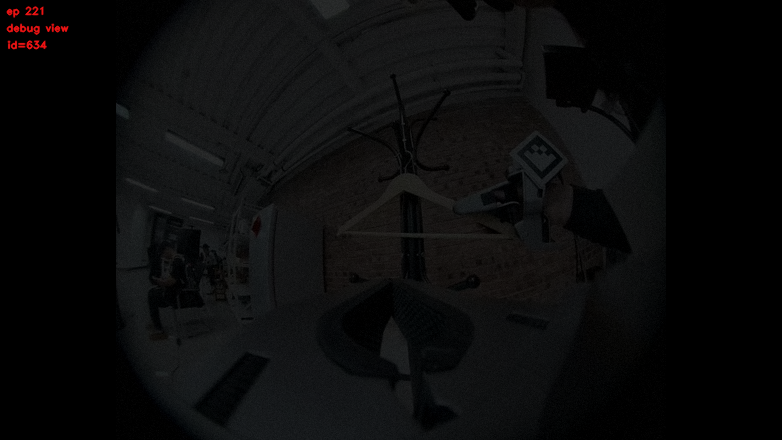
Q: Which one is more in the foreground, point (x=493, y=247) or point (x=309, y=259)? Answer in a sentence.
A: The closer one is point (x=493, y=247).
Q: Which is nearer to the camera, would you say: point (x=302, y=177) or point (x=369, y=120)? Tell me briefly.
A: Closer: point (x=369, y=120)
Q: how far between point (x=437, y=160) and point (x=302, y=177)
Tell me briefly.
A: Straight line: 1902 mm.
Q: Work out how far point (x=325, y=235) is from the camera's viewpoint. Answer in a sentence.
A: The camera is 1254 mm from point (x=325, y=235).
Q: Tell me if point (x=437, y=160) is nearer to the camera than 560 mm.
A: No.
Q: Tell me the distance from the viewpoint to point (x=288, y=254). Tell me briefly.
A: 818 mm.
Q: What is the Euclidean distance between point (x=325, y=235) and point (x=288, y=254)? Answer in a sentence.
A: That's roughly 457 mm.
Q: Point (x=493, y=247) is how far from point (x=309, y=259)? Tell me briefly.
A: About 1424 mm apart.
